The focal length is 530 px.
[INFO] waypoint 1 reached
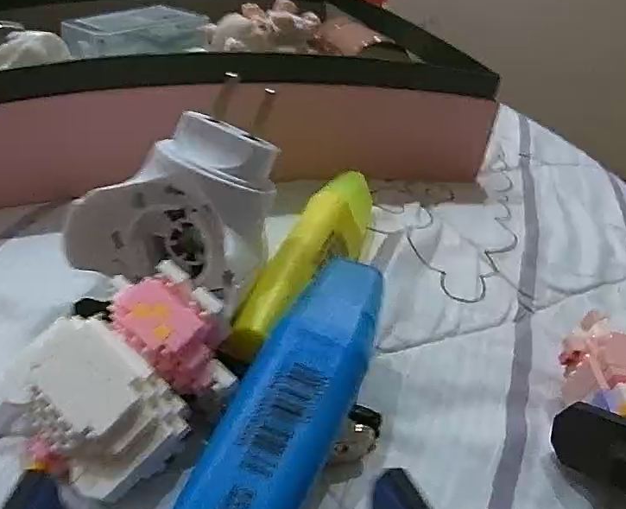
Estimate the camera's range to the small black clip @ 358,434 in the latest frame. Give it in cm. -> 12.8 cm
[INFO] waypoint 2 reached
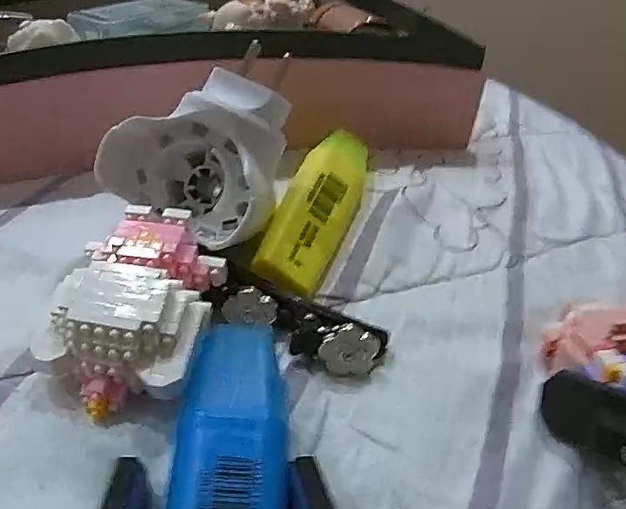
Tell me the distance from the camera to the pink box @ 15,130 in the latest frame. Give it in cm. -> 19.2 cm
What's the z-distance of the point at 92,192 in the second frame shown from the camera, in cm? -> 20.0 cm
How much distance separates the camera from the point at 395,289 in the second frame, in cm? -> 17.8 cm
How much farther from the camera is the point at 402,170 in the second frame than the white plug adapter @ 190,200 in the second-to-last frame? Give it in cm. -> 10.6 cm
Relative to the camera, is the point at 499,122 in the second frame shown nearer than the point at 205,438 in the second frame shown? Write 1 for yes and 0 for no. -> 0
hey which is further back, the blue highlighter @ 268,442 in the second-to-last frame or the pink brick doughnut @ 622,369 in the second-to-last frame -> the pink brick doughnut
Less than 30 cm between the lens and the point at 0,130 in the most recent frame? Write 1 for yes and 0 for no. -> 1
